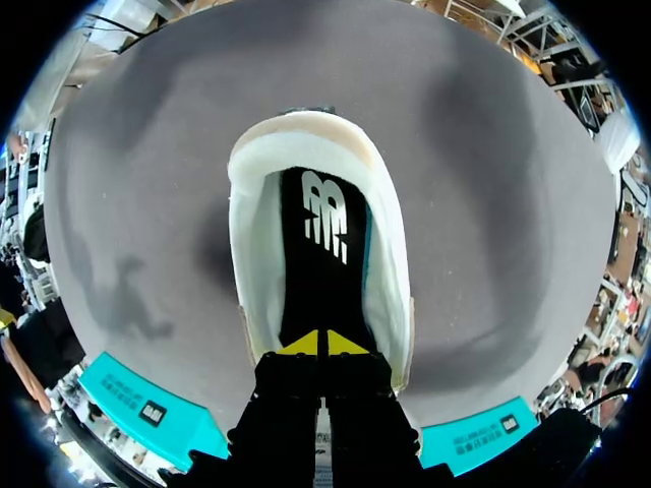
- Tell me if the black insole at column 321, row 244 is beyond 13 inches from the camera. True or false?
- false
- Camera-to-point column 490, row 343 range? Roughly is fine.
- 8 inches
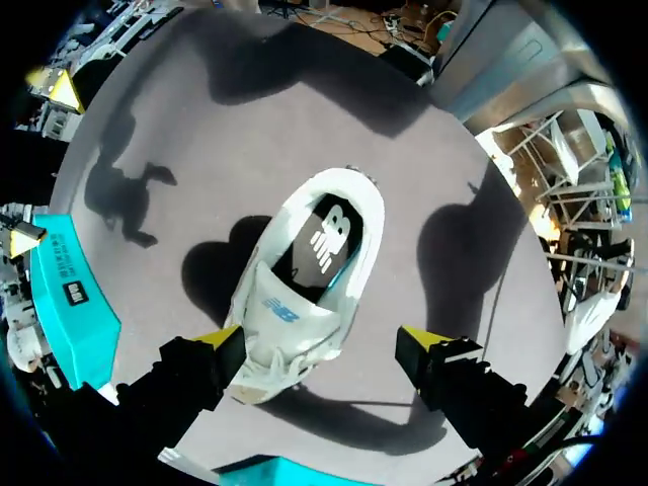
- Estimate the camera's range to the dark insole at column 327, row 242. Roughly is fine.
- 8 inches
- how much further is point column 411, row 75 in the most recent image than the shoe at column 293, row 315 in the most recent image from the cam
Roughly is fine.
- 19 inches
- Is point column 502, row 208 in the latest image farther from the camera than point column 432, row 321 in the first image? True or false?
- true
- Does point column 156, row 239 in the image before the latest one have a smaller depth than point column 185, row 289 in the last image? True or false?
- true
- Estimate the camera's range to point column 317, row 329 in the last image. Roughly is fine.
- 6 inches
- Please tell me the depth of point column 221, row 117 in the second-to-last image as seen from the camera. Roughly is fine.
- 6 inches
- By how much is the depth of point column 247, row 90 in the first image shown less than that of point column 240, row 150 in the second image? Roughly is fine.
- 4 inches
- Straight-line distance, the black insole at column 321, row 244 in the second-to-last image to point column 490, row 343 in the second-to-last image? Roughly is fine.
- 11 inches
